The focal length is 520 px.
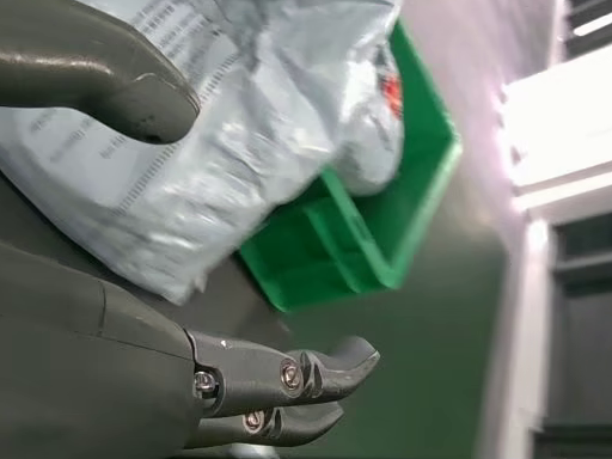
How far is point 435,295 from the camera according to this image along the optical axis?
59.4cm

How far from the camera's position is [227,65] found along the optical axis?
0.933 ft

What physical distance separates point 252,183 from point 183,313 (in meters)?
0.09

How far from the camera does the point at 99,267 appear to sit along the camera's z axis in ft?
0.88

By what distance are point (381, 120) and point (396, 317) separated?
0.729 ft

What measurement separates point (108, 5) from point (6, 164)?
3.81 inches

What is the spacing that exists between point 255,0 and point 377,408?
0.33 metres

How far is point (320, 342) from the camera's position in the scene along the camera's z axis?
15.66 inches

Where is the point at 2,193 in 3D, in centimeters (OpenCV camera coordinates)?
(-14.6, -1.8, 23.4)

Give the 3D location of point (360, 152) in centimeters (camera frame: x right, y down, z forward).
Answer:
(3.4, -4.9, 33.7)

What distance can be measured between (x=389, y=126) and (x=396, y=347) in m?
0.22

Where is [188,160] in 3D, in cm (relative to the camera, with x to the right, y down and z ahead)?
(-6.1, -3.5, 26.2)

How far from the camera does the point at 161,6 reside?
0.897 ft

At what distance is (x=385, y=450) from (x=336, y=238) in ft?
0.70

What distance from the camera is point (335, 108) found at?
0.30 m

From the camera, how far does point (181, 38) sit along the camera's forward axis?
276 millimetres

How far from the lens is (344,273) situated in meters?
0.34

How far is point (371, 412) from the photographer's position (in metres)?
0.43
